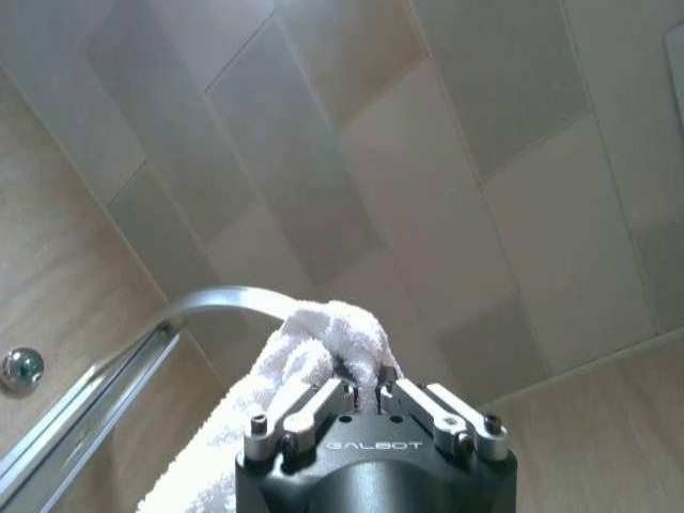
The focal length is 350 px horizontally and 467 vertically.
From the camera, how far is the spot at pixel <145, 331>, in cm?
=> 85.3
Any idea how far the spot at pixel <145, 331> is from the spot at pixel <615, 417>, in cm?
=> 120.8
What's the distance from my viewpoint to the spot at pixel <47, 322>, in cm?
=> 100.9
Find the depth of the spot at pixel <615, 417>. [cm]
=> 89.6
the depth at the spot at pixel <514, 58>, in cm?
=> 79.8
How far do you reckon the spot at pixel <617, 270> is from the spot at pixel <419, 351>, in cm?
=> 56.2
